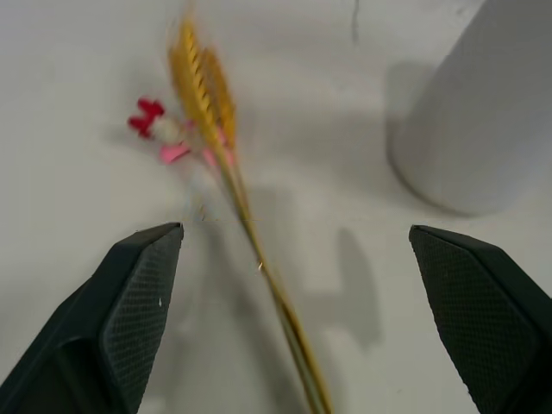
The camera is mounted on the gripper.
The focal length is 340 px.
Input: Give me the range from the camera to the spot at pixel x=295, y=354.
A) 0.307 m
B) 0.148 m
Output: B
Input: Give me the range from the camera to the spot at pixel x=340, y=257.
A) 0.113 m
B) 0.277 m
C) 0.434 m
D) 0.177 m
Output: D
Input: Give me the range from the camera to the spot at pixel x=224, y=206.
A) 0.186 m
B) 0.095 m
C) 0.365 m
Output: A
